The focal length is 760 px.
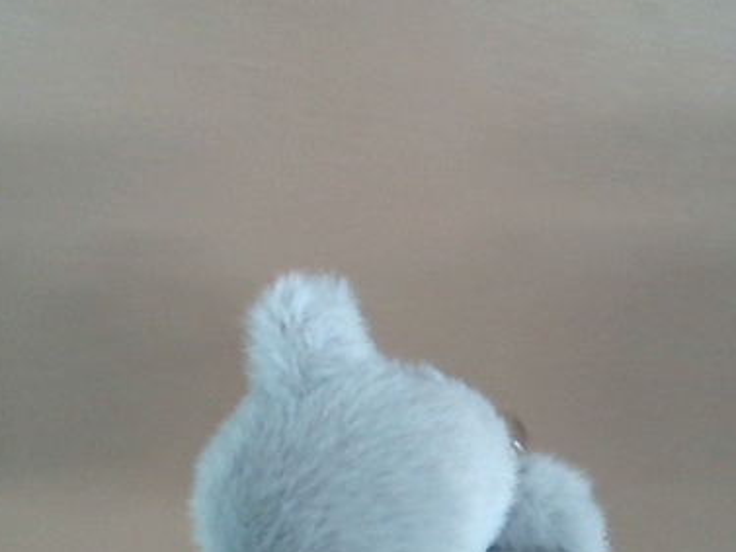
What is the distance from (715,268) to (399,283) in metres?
0.138

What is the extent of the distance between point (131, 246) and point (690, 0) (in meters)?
0.241

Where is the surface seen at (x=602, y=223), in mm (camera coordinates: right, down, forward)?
(99, -22, 318)

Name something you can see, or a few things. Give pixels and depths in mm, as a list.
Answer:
- grey plush toy (364, 513): 121 mm

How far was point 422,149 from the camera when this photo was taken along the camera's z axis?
30.7 centimetres

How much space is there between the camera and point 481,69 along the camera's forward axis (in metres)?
0.300

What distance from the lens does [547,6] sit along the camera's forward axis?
295mm

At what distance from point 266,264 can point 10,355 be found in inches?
4.58

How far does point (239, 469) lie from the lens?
0.421 ft

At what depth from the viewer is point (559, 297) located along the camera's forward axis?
12.81 inches

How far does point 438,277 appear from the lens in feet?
1.054

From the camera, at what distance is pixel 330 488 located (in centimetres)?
12.3

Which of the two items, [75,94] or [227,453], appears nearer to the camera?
[227,453]

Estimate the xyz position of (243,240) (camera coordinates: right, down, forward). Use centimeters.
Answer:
(-5.1, -1.4, 31.5)

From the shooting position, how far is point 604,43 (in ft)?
0.982

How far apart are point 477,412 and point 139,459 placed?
24.0 centimetres

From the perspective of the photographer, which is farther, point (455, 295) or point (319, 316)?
point (455, 295)

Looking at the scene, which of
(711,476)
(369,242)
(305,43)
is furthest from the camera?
(711,476)
